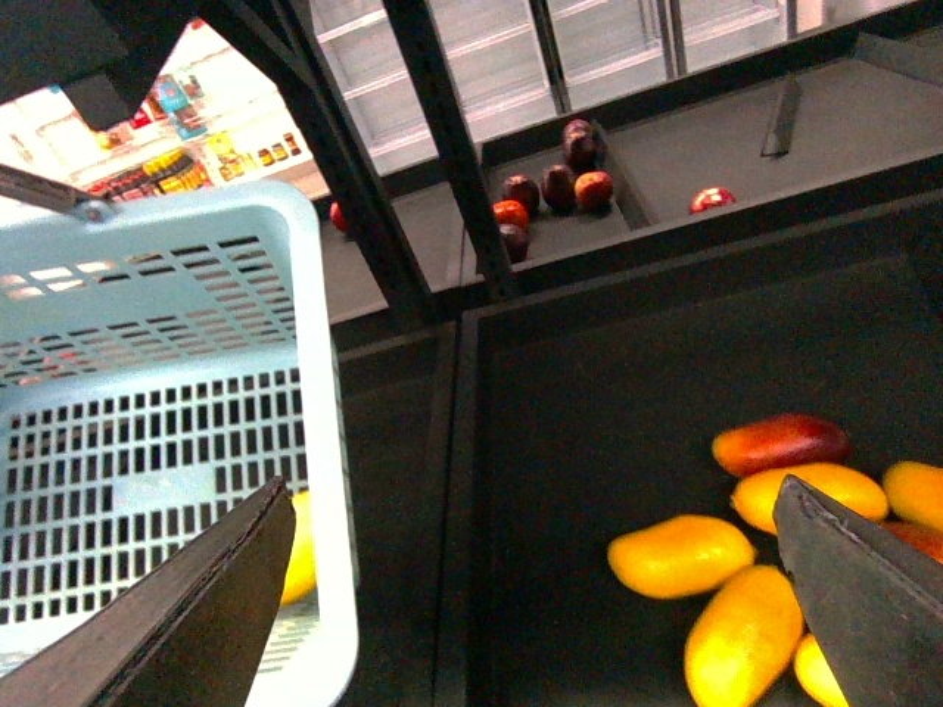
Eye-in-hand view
Which way to the basket seen at [317, 444] from the tool tip, left or right?
(A) left
(B) right
Answer: A
how far ahead along the gripper direction is the basket seen at [317, 444]
(A) 8 centimeters
(B) 36 centimeters
(C) 17 centimeters
Answer: C
